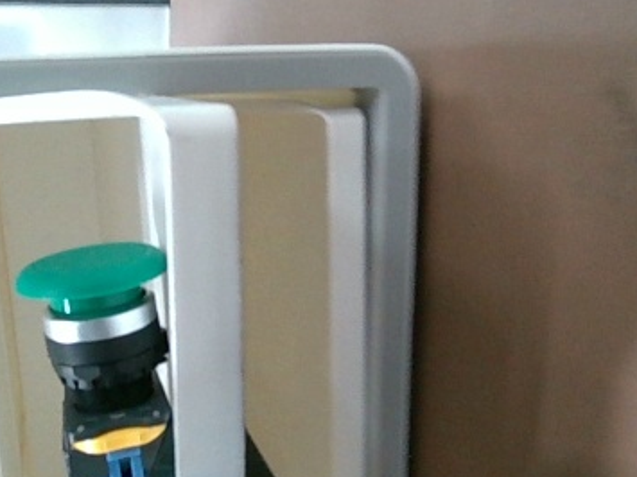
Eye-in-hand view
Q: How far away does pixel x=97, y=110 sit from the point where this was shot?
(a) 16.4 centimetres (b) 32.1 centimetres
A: (a) 16.4 centimetres
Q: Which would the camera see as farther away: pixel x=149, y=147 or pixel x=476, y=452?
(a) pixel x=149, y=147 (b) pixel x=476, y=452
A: (b) pixel x=476, y=452
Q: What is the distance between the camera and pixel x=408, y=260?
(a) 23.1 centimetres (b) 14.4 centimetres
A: (a) 23.1 centimetres
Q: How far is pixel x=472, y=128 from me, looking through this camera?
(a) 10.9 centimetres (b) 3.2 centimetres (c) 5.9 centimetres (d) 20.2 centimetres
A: (d) 20.2 centimetres
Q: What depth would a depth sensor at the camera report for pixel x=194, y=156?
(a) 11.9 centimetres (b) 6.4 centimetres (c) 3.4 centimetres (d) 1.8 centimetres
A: (a) 11.9 centimetres
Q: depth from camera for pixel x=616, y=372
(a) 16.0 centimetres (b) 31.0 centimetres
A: (a) 16.0 centimetres
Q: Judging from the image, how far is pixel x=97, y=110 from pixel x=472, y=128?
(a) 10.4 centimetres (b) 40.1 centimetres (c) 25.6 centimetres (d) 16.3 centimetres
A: (a) 10.4 centimetres
